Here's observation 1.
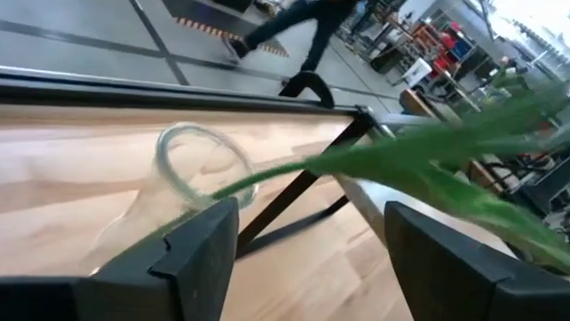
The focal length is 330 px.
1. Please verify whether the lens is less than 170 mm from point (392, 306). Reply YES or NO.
NO.
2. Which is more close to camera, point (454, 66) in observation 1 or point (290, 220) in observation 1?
Point (290, 220) in observation 1.
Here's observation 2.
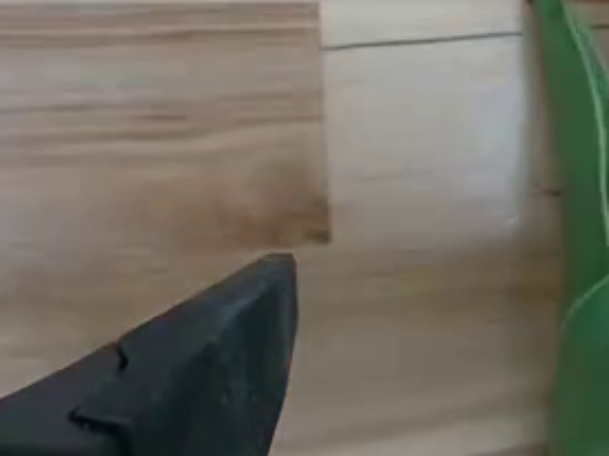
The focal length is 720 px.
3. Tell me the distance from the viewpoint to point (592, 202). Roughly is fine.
133 mm.
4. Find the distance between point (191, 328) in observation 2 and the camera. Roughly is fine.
83 mm.
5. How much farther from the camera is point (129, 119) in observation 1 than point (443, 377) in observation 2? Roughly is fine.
185 mm.
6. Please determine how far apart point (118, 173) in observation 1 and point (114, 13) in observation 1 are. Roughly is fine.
2179 mm.
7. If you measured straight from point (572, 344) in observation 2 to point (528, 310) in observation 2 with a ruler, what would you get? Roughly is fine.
13 mm.
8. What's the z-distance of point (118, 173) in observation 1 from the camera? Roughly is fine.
278 mm.
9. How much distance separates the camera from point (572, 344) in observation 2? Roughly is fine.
131 mm.
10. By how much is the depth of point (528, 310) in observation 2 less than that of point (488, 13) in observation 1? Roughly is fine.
4127 mm.
